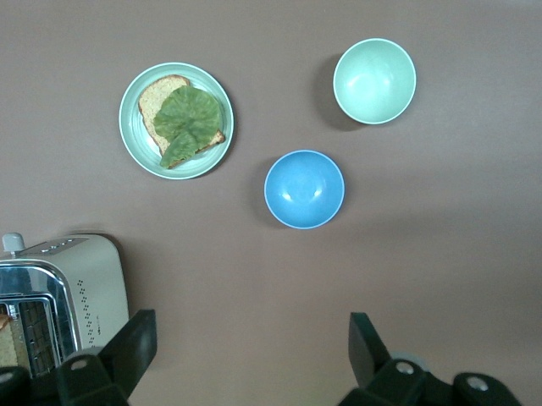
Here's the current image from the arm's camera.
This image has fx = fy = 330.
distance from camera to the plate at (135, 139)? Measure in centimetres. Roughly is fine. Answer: About 58 centimetres.
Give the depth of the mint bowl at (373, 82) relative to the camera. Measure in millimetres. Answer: About 575 millimetres.
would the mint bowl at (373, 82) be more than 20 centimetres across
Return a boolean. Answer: False
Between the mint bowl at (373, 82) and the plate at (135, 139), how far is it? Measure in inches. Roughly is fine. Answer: About 17 inches.
